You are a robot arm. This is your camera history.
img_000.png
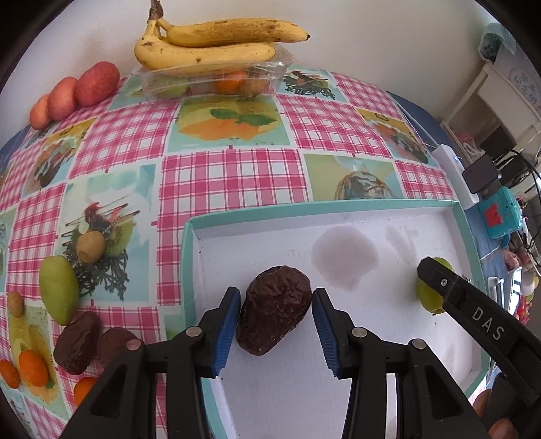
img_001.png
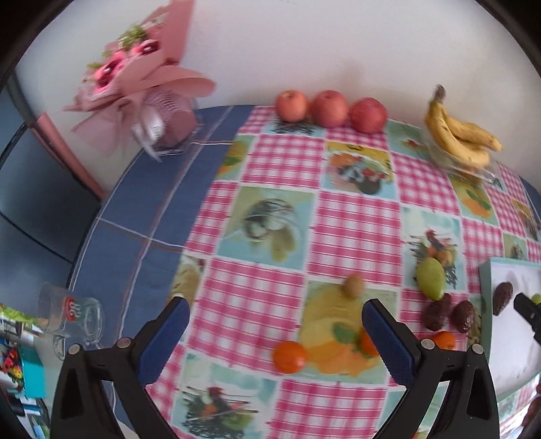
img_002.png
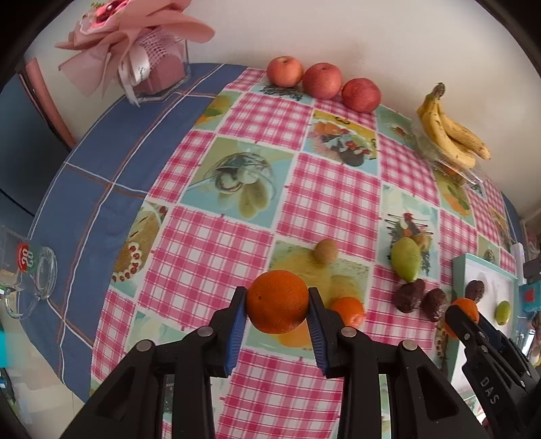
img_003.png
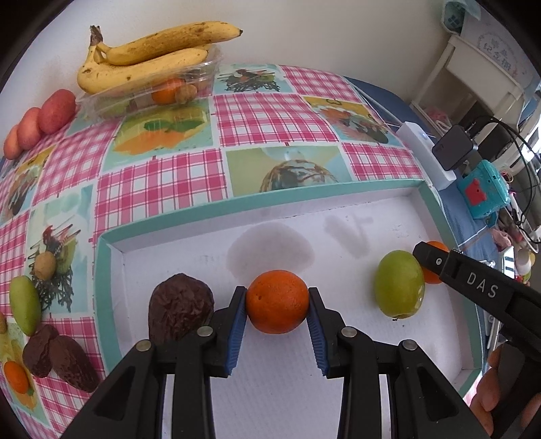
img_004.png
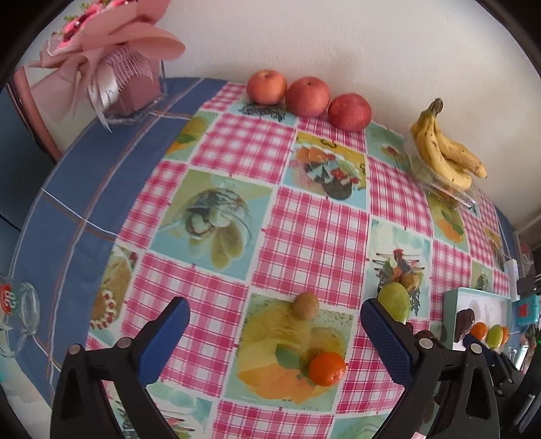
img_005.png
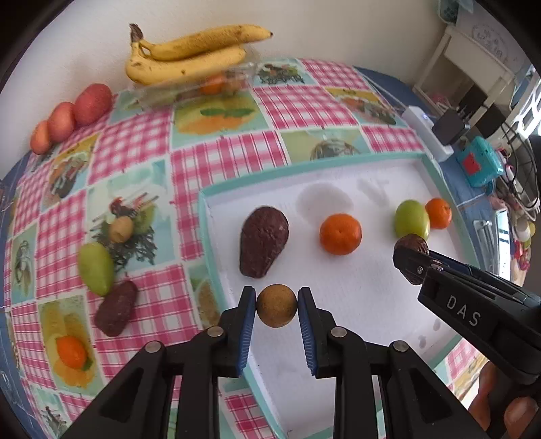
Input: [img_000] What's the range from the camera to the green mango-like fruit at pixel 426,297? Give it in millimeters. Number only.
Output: 133
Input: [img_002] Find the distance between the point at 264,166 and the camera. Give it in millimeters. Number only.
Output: 254
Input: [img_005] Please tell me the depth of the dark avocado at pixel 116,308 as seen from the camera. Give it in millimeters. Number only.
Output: 126
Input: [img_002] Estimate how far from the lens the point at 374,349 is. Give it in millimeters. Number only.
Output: 61
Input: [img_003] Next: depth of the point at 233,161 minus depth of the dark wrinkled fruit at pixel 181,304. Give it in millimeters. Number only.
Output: 72
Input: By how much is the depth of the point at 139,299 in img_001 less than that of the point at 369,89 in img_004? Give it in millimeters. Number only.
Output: 50
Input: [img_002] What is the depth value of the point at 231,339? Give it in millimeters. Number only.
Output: 72
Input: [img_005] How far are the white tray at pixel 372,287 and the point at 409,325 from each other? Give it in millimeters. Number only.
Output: 65
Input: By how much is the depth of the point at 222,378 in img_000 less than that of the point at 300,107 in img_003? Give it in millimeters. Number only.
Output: 120
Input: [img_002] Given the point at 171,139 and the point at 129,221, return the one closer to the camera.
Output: point at 129,221
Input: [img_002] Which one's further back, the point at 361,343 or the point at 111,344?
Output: point at 111,344
